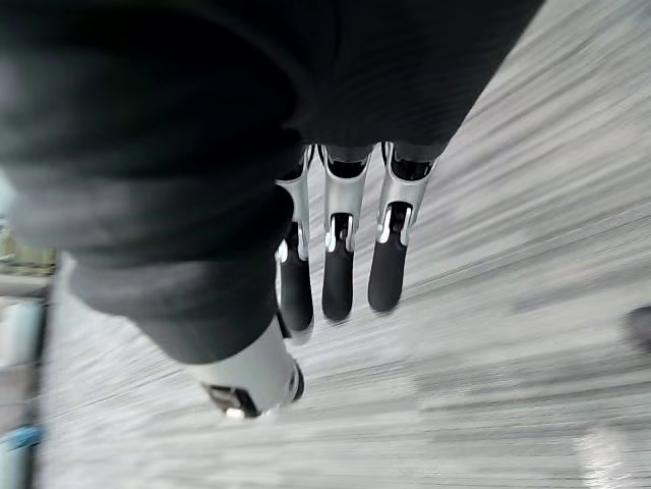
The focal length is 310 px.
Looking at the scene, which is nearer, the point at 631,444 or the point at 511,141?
the point at 631,444

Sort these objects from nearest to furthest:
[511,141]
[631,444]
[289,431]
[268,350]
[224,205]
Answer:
[224,205] < [268,350] < [631,444] < [511,141] < [289,431]

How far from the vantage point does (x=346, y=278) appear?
0.148 metres

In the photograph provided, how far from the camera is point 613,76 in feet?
1.572

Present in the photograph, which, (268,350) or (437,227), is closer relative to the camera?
(268,350)

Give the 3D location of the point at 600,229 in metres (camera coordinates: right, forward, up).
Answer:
(0.432, 0.468, 0.042)

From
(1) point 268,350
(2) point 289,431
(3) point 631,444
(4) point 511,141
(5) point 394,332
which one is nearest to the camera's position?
(1) point 268,350

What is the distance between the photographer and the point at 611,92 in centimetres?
48.0

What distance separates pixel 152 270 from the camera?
0.053 metres

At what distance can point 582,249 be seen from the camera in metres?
0.478

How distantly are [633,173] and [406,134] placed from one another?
1.900ft

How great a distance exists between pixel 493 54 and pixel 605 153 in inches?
23.33

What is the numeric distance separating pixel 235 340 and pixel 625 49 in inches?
29.00

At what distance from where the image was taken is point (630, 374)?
1.403 feet

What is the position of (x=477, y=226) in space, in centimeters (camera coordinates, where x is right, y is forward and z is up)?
(29.8, 57.5, 5.7)

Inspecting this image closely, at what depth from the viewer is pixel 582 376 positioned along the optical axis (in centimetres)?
46.2

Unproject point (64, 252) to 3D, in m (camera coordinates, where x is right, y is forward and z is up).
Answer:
(-0.044, 0.053, 0.001)

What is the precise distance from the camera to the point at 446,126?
0.304 feet

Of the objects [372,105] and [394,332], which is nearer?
[372,105]

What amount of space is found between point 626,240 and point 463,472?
464 millimetres

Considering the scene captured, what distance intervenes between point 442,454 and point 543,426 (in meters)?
0.184

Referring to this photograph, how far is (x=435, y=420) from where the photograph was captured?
59.2cm

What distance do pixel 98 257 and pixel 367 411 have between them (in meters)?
0.741
